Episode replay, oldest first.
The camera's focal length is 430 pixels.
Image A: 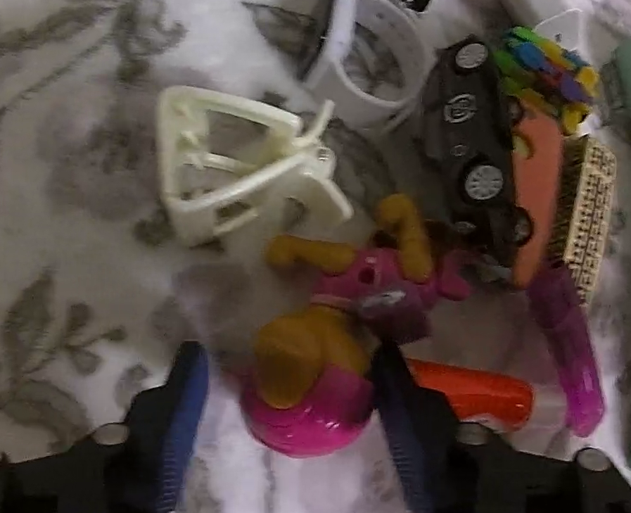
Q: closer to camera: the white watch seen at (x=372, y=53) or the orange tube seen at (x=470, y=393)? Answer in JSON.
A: {"answer": "orange tube"}
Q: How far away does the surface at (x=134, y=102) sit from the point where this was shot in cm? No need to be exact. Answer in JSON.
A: {"answer_cm": 14}
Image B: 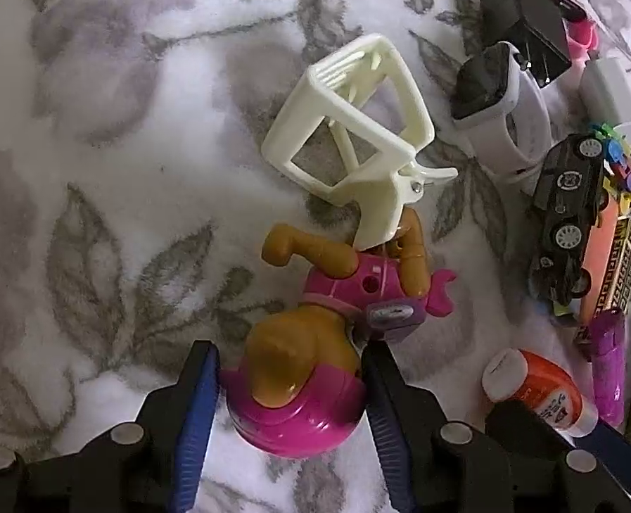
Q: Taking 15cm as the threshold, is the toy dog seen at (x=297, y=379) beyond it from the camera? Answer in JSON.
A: {"answer": false}
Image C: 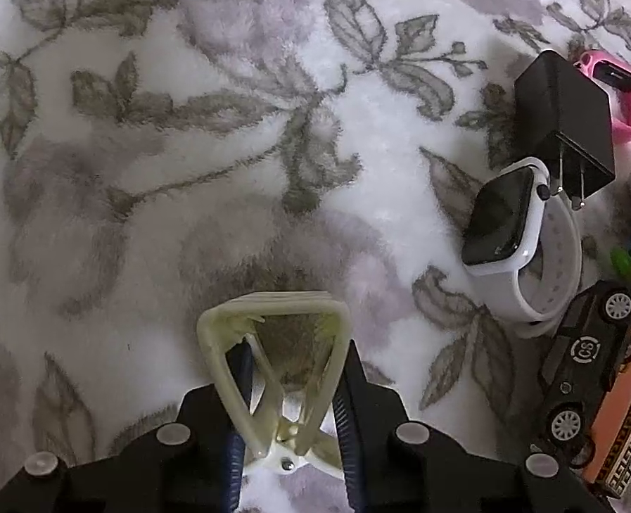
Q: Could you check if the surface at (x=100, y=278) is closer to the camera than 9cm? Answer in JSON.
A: {"answer": false}
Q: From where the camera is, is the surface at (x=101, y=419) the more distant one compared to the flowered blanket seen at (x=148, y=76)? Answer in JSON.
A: {"answer": false}
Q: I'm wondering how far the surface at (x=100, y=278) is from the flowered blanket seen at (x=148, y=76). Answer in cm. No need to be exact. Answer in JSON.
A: {"answer_cm": 8}
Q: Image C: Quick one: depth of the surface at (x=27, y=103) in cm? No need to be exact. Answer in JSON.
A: {"answer_cm": 13}
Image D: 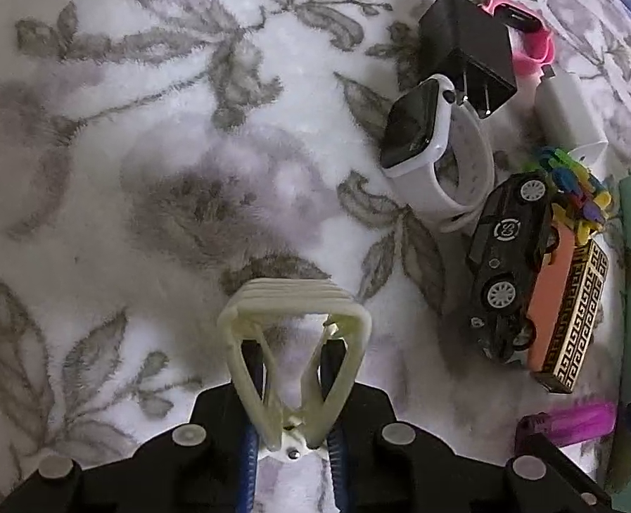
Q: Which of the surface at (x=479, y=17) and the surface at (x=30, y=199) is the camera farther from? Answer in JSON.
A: {"answer": "surface at (x=479, y=17)"}
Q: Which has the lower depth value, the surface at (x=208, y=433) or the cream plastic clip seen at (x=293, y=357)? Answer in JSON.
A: {"answer": "surface at (x=208, y=433)"}
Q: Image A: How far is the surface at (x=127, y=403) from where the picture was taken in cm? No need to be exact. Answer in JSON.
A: {"answer_cm": 11}
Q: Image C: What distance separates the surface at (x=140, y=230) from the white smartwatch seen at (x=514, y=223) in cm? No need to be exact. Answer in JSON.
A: {"answer_cm": 12}
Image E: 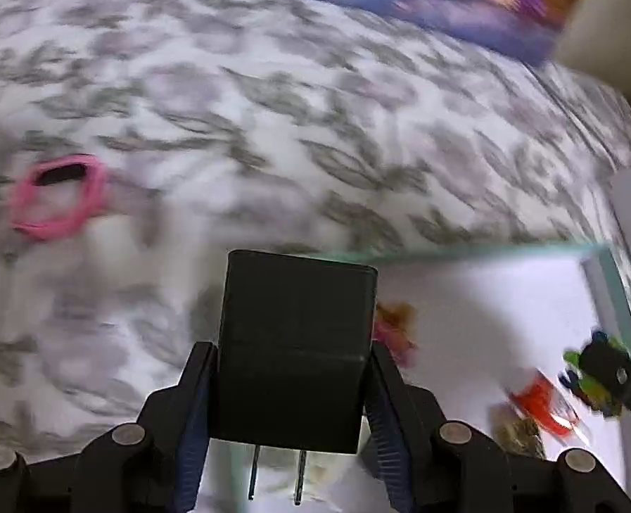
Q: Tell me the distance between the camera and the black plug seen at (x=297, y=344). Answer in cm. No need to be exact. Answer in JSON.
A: {"answer_cm": 10}
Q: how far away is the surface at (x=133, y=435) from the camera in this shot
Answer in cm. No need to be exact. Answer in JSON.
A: {"answer_cm": 7}
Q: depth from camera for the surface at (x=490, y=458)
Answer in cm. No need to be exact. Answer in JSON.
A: {"answer_cm": 7}
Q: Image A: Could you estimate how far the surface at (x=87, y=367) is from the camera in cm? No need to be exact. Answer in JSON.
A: {"answer_cm": 11}
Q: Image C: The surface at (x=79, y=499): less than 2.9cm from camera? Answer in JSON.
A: {"answer": false}
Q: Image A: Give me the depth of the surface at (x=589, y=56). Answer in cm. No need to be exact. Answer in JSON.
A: {"answer_cm": 22}
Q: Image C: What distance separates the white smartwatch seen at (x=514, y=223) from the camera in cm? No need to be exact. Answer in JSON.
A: {"answer_cm": 13}
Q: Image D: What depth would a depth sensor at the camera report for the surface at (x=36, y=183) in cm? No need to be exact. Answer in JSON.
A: {"answer_cm": 12}
